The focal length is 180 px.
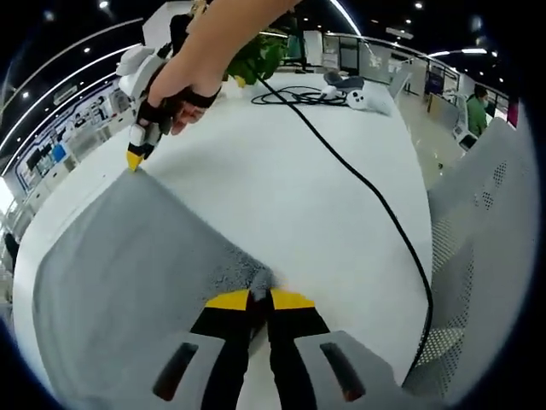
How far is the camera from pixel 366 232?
15.3 centimetres

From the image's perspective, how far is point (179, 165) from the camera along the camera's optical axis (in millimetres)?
273

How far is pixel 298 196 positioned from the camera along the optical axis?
19.5 centimetres

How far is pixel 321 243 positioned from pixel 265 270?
0.054m

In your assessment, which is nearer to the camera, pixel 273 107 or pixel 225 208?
pixel 225 208

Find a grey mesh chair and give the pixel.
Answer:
[473,257]

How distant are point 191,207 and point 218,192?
38mm

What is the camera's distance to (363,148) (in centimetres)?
25.9

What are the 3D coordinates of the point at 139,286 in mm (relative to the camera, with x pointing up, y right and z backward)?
(-70, -116, -123)

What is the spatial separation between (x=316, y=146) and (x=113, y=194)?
33.9cm

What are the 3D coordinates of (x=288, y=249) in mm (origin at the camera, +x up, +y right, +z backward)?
(-35, 18, -152)

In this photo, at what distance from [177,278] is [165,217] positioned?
79mm

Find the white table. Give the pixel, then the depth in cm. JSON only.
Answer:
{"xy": [281, 189], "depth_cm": 20.5}

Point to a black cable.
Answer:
(381,198)

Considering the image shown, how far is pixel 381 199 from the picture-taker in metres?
0.179

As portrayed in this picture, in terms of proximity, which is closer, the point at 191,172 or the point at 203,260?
the point at 203,260

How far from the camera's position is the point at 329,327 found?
0.103m

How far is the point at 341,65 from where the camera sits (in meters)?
4.611

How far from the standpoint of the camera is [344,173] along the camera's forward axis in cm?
21.5

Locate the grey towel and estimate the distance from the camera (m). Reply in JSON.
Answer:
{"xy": [129, 273], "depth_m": 0.130}

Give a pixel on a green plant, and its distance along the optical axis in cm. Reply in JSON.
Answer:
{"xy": [260, 60], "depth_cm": 42.5}

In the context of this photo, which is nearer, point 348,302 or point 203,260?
point 348,302
